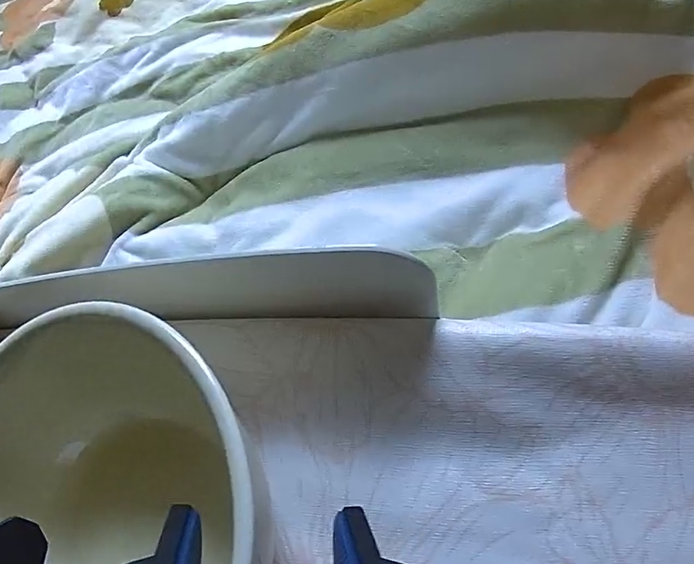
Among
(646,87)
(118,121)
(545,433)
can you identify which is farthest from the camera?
(118,121)

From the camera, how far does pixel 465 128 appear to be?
0.47 m

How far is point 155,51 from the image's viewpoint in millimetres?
633

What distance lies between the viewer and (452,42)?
17.72 inches

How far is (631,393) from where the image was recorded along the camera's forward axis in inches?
6.08

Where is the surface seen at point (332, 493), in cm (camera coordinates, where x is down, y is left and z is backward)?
(7.1, 0.4, -16.0)

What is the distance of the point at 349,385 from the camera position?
17.6 cm

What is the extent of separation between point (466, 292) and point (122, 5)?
0.75 metres

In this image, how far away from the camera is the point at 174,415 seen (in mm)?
165

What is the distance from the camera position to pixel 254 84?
1.599 ft

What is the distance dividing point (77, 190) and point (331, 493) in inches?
21.54

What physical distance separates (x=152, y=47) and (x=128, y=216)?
313 millimetres

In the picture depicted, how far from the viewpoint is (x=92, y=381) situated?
158 millimetres

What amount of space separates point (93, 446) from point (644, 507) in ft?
0.66

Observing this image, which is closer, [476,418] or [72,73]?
[476,418]

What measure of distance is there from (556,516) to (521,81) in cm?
43.7

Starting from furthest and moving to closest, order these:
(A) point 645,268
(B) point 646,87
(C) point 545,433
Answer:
(B) point 646,87 > (A) point 645,268 > (C) point 545,433

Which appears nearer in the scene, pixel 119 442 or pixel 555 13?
pixel 119 442

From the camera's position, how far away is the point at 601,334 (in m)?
0.17

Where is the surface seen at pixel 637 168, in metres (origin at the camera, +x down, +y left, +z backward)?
(-0.120, -0.274, -0.413)

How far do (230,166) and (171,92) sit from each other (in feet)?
0.60

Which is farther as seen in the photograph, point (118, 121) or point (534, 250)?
point (118, 121)

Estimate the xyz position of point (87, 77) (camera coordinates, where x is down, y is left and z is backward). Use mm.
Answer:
(-338, 373, -662)
